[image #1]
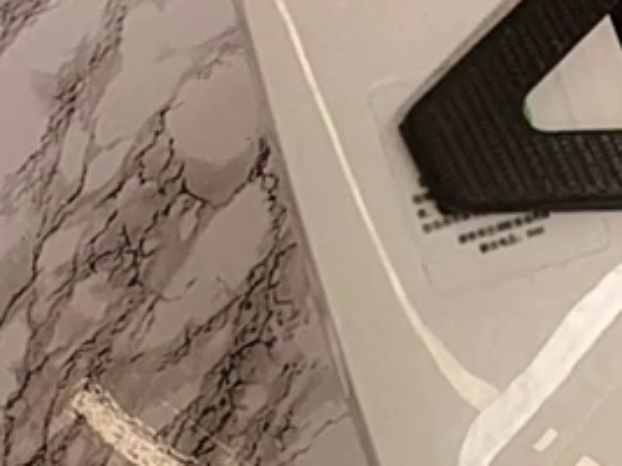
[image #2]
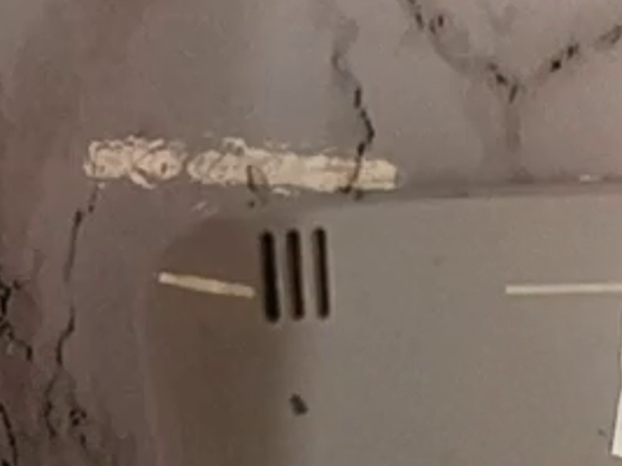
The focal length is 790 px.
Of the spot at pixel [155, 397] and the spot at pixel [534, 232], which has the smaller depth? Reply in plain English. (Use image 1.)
The spot at pixel [534, 232], I think.

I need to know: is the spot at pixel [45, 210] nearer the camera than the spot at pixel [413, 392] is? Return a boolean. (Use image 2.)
False

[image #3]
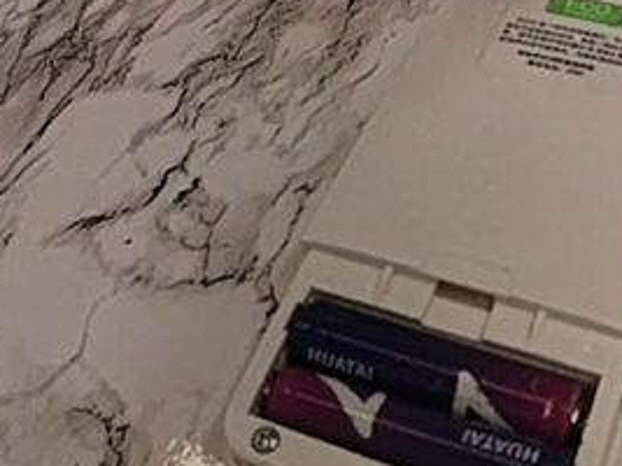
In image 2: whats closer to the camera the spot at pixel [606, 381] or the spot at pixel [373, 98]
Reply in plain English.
Pretty sure it's the spot at pixel [606, 381].

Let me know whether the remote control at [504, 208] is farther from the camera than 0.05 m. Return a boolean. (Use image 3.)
True

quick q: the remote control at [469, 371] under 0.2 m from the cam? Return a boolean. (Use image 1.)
True

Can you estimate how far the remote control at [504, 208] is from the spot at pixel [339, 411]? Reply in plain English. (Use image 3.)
Straight line: 0.039 m.

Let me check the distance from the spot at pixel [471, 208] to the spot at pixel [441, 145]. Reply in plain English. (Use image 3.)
Best guess: 0.014 m.

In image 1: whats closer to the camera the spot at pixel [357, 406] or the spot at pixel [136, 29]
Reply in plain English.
The spot at pixel [357, 406] is closer to the camera.

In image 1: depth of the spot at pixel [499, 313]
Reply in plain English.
Roughly 0.103 m.

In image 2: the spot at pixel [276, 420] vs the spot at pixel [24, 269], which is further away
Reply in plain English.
The spot at pixel [24, 269] is deeper.

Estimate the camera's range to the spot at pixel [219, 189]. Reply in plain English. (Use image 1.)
0.307 m.

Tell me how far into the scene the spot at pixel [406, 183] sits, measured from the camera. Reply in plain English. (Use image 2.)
That's 0.081 m.

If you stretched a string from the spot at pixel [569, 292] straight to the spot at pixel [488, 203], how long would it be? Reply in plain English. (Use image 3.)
My estimate is 0.019 m.

